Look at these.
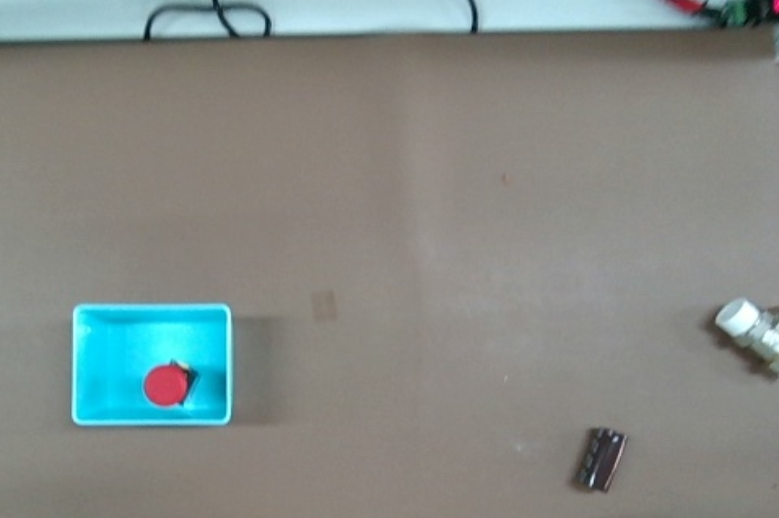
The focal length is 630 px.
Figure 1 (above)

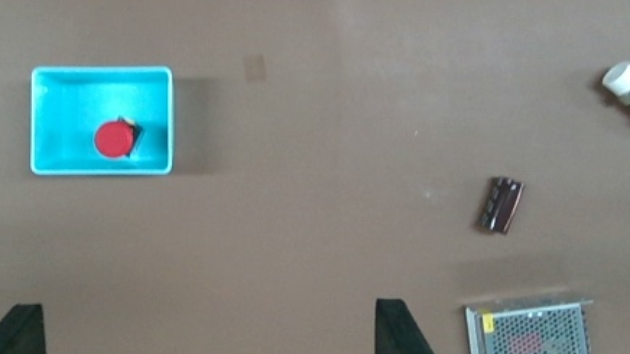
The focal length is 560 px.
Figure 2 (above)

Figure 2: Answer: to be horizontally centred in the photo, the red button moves right.
